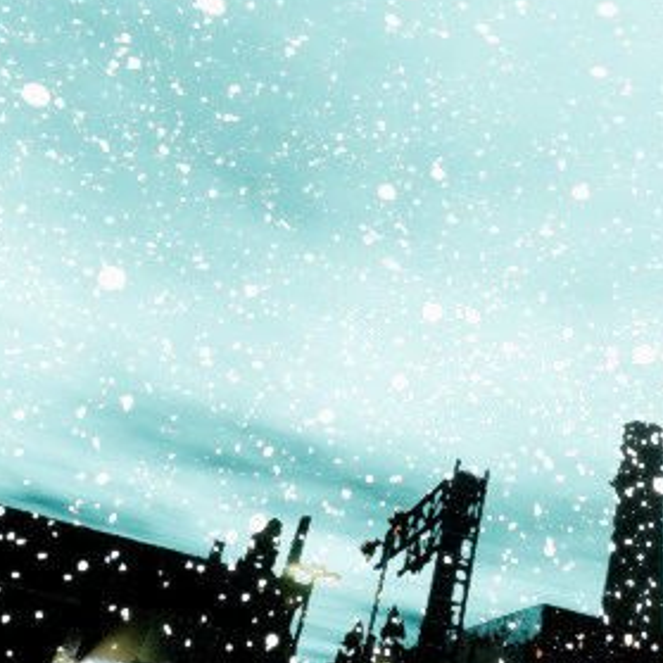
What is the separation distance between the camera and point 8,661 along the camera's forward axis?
37907mm

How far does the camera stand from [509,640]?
42387mm

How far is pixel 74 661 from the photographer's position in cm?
4518

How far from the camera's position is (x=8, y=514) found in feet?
155

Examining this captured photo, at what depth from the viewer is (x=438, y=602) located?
18.1 m

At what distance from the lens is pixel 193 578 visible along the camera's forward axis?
47.9m
